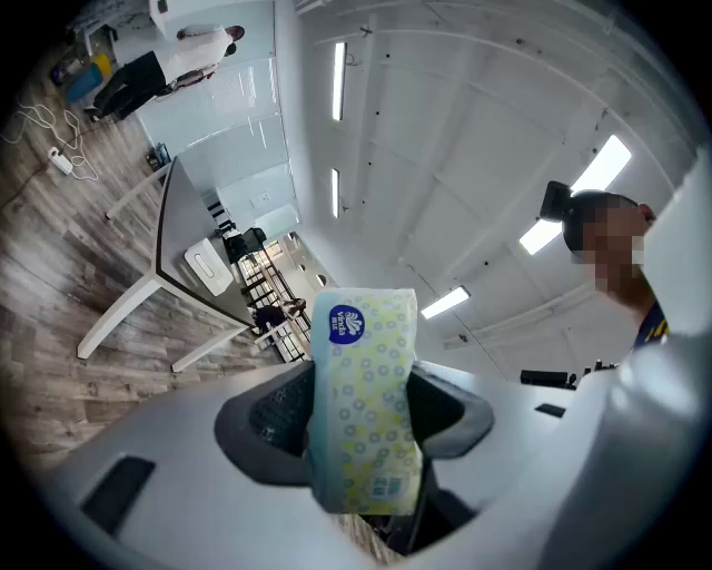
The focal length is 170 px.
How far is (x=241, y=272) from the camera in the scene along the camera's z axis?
14.126ft

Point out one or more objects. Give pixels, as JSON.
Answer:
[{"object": "pale tissue packet", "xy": [366, 402]}]

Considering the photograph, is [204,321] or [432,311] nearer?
[204,321]

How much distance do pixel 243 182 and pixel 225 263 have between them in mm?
2905

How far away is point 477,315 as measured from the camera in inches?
113.34

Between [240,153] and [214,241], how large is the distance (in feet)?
8.680

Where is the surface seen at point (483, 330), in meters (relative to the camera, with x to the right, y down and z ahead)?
(2.625, 0.990, 2.884)

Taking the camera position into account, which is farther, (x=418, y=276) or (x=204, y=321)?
(x=418, y=276)

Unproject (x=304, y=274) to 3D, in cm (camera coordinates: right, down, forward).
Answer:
(-194.2, -28.6, 620.4)

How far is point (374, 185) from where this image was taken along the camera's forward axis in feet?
11.160

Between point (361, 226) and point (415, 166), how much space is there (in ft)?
8.065

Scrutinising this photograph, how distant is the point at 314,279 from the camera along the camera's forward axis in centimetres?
601.0

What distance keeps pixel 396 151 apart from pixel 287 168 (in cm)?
237.2

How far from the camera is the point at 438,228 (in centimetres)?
279.9

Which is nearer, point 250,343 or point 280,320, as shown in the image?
point 250,343

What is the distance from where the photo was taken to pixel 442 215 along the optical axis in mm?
2595

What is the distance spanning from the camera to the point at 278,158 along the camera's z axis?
2.880m

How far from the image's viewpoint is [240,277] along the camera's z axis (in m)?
3.979
